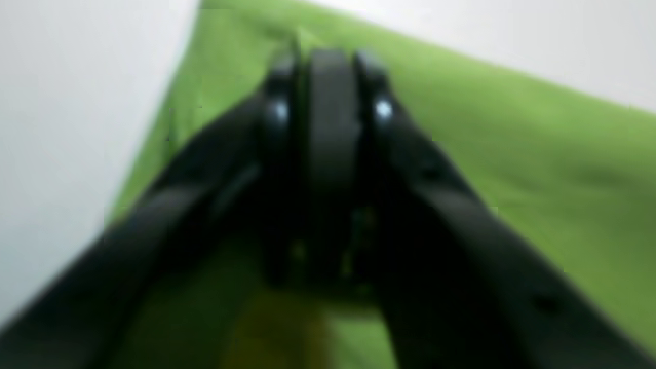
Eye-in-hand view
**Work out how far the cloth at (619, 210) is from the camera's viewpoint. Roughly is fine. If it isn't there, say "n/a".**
6 inches

